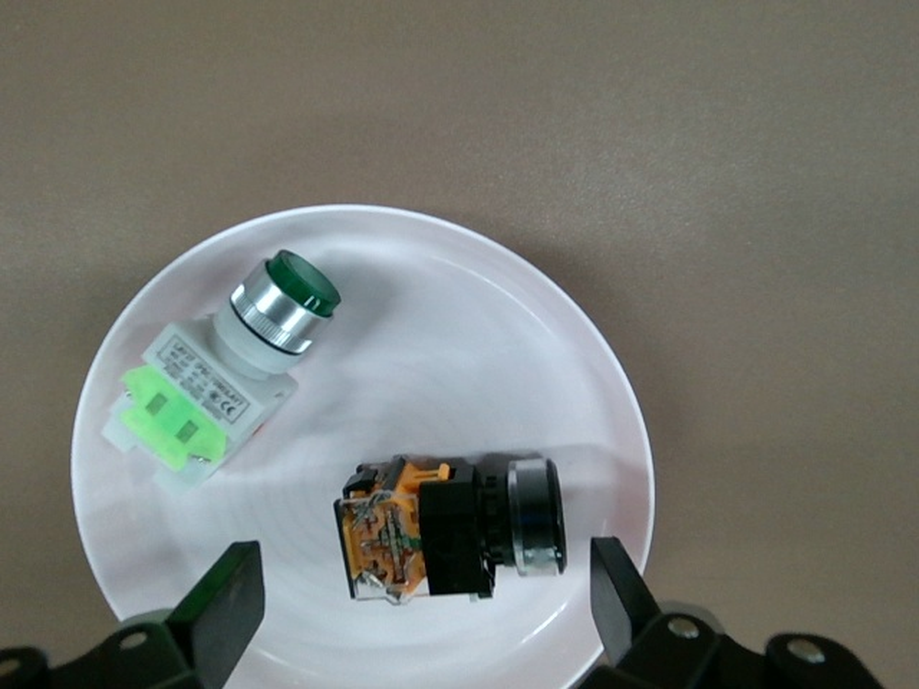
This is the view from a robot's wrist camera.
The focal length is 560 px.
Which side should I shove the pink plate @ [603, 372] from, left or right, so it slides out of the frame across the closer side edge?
left
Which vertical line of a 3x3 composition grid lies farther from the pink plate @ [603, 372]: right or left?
left
